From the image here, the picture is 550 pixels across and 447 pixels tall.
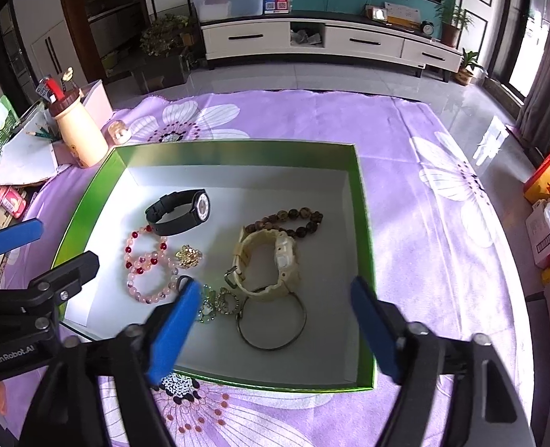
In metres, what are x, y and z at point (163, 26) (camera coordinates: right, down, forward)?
(-0.837, -1.456, 1.224)

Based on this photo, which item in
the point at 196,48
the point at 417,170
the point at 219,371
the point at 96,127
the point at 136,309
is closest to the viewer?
the point at 219,371

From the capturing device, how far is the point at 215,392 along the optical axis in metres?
0.172

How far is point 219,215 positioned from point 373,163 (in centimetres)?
21.4

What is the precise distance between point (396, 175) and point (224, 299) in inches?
10.30

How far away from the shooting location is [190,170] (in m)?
0.269

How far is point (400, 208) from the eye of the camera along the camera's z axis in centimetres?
26.6

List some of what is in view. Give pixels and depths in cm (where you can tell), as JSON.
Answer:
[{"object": "cream watch", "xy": [267, 262], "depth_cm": 23.5}, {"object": "brown bead bracelet", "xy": [288, 221]}, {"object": "dark bangle", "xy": [272, 325]}, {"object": "gold flower brooch", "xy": [189, 256], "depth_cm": 23.1}, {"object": "green box", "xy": [363, 236], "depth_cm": 17.7}, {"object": "black watch", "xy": [179, 211]}]

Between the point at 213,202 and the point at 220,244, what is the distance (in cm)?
5.7

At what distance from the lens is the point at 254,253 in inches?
9.47

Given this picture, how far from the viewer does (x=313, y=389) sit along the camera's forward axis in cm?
11.3

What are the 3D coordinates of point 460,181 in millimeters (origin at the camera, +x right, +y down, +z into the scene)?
(280, -61, 287)

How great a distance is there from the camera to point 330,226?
255 millimetres

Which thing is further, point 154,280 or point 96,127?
point 96,127

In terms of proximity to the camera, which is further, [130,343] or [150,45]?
[150,45]

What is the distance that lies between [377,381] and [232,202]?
241 millimetres

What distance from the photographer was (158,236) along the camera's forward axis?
25.6cm

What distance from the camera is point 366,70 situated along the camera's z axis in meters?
1.489
